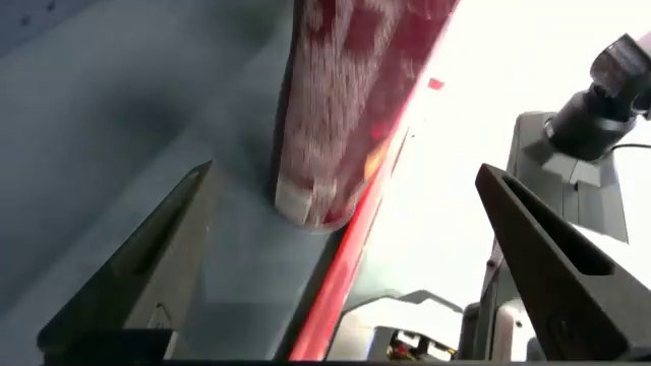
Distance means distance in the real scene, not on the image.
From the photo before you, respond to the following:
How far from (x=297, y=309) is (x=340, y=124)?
0.117 m

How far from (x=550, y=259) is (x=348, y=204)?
13.6 centimetres

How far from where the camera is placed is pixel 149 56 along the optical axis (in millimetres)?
283

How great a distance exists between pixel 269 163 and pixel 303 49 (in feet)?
0.423

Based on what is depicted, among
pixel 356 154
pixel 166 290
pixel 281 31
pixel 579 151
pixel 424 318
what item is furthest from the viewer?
pixel 424 318

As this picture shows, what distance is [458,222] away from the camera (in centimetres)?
131.2

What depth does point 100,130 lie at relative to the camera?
23.7 cm

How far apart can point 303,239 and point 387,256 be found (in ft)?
3.384

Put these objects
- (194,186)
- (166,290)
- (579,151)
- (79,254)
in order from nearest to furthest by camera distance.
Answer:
(166,290), (194,186), (79,254), (579,151)

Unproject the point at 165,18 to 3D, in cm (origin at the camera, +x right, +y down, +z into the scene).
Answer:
(-15.3, -16.5, 31.4)

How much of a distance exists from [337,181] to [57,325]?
0.451ft

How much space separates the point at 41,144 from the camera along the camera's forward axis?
0.223 metres

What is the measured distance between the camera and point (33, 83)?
247 millimetres

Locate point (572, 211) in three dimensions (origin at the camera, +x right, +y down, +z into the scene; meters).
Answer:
(0.320, 0.026, 0.431)

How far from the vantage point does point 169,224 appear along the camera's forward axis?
9.0cm

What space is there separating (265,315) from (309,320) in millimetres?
27

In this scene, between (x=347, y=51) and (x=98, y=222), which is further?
(x=98, y=222)

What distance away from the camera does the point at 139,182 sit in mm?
223

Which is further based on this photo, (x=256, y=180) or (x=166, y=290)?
(x=256, y=180)

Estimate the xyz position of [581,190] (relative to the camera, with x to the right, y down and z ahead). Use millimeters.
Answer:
(346, -1, 448)

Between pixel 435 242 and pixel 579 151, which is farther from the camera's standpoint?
pixel 435 242

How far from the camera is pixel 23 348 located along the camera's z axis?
167 mm

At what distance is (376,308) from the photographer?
0.928 metres
